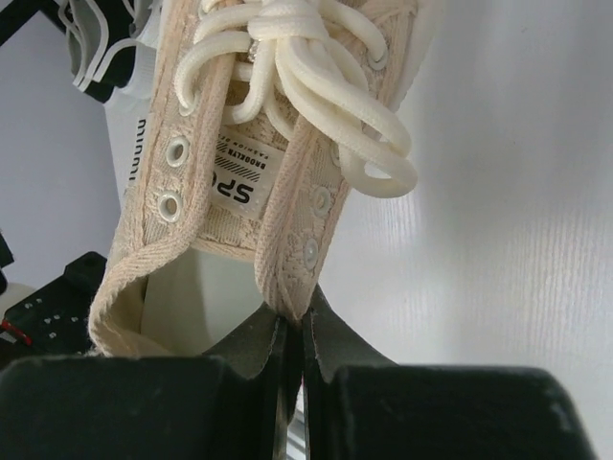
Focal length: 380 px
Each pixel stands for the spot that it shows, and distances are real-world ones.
Q: From point 238,97, how far is point 545,164? Reply in plain English.
A: That's roughly 20.7cm.
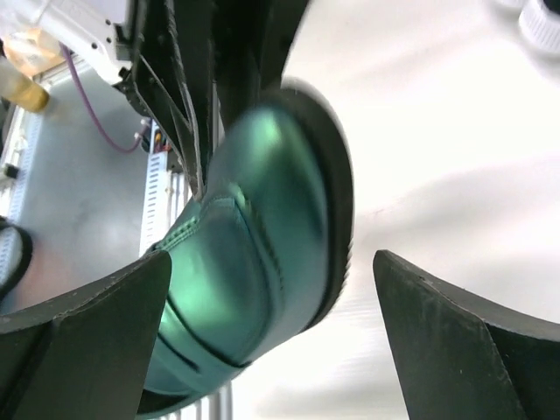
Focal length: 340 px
Q: From point 121,322, how far is point 130,257? Reply in plain English.
A: That's roughly 48.0cm.
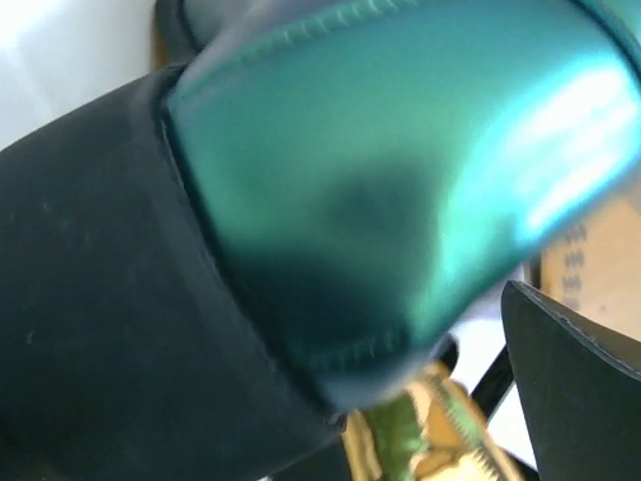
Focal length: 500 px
Q: From point 420,237, how far is point 423,386? Reply in plain English.
A: That's roughly 15.2cm.
